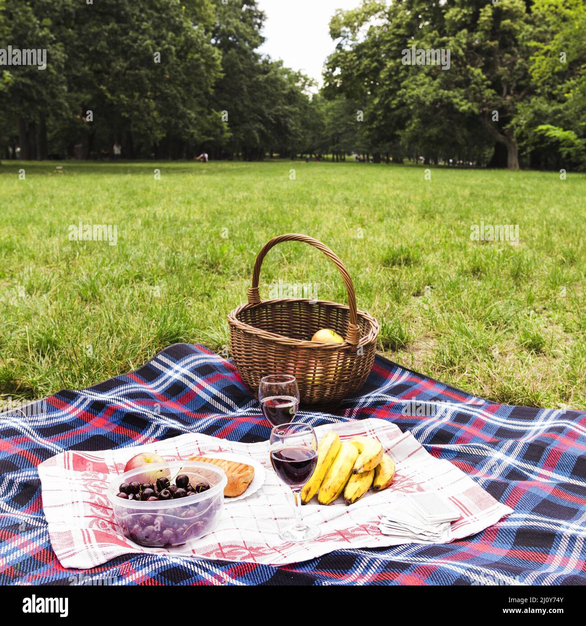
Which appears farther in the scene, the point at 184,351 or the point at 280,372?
the point at 184,351

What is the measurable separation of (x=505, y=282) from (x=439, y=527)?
3.83m

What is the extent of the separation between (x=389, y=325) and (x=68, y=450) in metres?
2.57

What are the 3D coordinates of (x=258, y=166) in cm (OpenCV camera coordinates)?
(-215, -924, 3578)

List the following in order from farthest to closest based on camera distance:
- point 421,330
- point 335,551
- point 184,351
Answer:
point 421,330
point 184,351
point 335,551

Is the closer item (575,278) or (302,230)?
(575,278)

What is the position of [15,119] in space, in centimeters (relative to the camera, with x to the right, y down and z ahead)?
(-1526, -1065, 3116)

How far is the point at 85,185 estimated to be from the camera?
15.4 meters

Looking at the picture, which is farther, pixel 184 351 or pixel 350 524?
pixel 184 351

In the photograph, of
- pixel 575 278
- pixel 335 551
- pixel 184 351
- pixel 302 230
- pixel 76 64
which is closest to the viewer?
pixel 335 551

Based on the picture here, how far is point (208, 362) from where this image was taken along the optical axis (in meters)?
3.80

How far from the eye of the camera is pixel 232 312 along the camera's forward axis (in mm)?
3719

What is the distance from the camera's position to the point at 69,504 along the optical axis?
232 cm

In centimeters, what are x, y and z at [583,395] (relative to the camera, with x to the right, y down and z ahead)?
(180, 51, 352)

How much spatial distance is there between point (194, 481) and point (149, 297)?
297cm

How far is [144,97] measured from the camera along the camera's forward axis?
28.1m

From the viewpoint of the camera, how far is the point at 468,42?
32.2 m

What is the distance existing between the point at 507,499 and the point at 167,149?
5262cm

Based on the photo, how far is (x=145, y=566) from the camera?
1.93 meters

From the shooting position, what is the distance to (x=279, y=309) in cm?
411

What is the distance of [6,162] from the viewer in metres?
30.2

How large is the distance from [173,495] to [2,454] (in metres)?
1.12

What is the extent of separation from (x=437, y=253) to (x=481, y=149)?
175 feet
